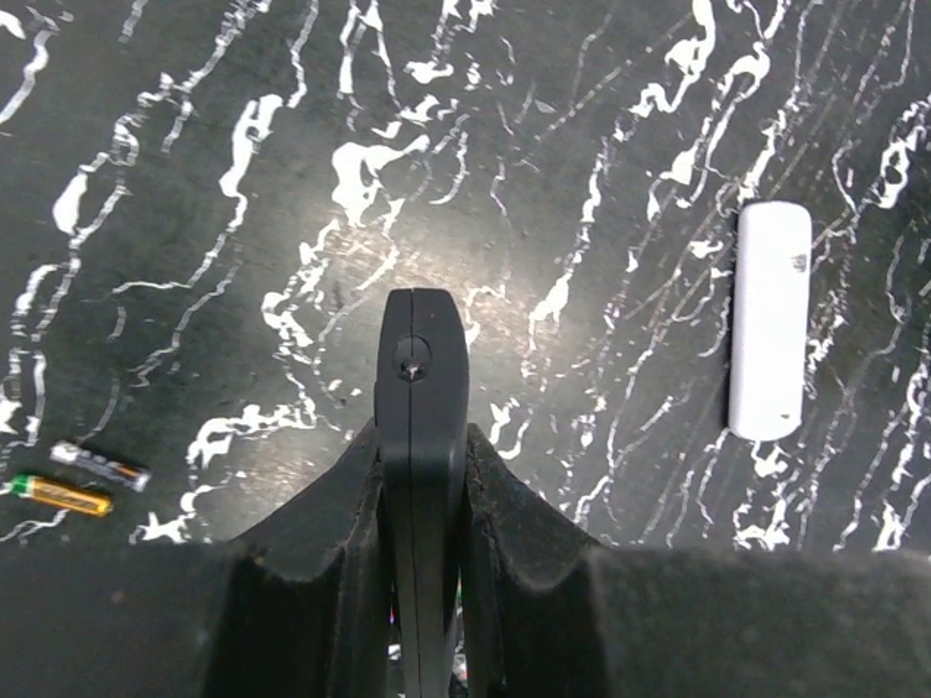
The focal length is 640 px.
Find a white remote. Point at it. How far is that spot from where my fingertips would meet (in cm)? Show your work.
Where the fingertips would meet: pixel (426, 432), depth ~ 14.9 cm
White remote: pixel (773, 223), depth ~ 36.7 cm
Ahead = object depth - fingertip depth = 36.7 - 14.9 = 21.8 cm
Right of the fingertips ~ 19.9 cm
Down from the fingertips ~ -9.6 cm
Total distance = sqrt(ahead**2 + right**2 + down**2) = sqrt(21.8**2 + 19.9**2 + (-9.6)**2) = 31.0 cm
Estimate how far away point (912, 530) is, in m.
0.46
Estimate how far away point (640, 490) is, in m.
0.39
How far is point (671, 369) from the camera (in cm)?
37.9
